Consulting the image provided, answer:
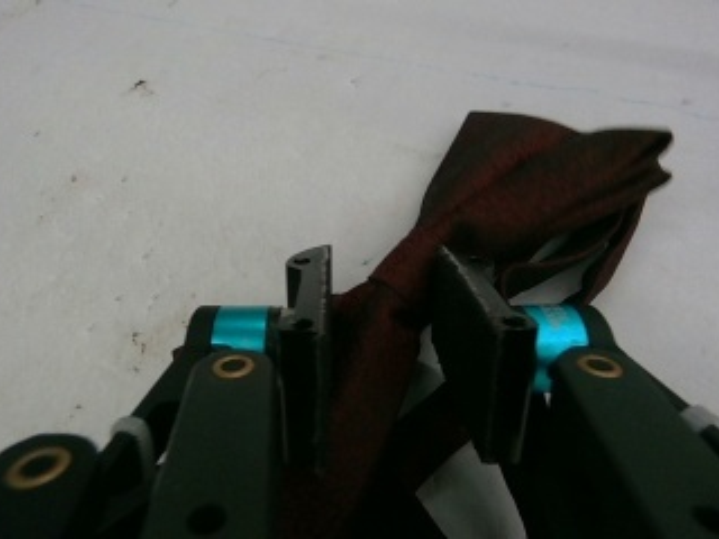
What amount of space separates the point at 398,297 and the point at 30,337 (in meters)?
0.11

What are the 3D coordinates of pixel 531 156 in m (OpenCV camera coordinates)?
(0.040, -0.027, 0.116)

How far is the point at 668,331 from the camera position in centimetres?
11.3

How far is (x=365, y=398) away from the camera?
8.9 cm

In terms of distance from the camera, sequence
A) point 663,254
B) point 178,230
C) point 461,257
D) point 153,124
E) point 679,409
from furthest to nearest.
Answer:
point 153,124 > point 178,230 > point 663,254 > point 461,257 > point 679,409

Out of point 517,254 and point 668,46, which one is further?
point 668,46

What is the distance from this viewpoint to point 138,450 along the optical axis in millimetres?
60

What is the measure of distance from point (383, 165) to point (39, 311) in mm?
111

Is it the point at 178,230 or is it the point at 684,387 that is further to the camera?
the point at 178,230

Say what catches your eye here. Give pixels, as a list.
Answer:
- dark red bow tie (535, 183)

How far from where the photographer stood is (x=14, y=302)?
5.54 inches

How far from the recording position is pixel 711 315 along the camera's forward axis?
11.4 centimetres

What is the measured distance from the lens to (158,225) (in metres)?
0.15

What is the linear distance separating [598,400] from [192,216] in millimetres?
124

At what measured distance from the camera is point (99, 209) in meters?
0.16

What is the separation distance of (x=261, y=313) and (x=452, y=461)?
4.5 centimetres

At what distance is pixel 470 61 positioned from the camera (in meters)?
0.17

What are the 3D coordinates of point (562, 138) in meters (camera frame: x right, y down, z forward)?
(0.049, -0.032, 0.120)
